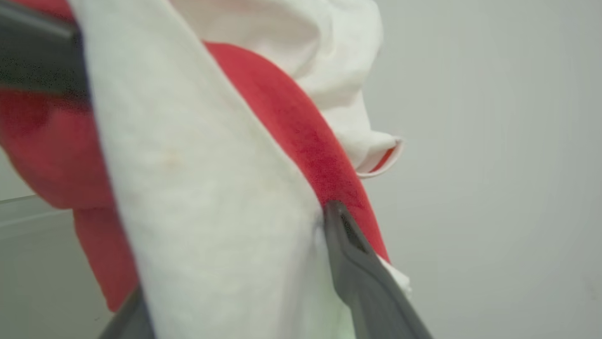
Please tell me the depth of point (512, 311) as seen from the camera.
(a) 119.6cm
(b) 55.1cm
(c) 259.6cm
(b) 55.1cm

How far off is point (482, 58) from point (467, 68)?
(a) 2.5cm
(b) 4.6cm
(a) 2.5cm

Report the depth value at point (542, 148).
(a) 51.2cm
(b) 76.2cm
(a) 51.2cm

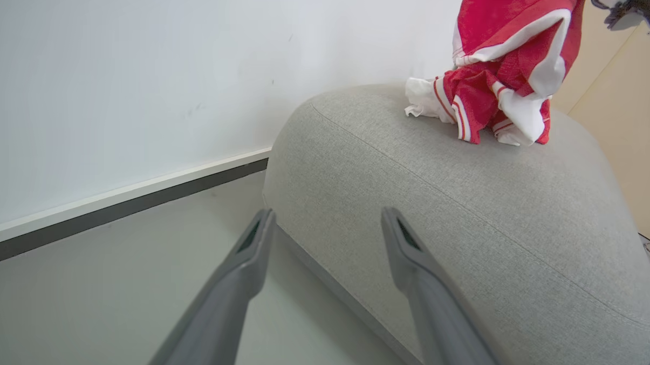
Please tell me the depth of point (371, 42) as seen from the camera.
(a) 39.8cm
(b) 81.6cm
(b) 81.6cm

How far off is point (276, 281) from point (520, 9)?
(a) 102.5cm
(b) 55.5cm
(b) 55.5cm

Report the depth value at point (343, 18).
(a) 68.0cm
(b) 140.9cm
(a) 68.0cm

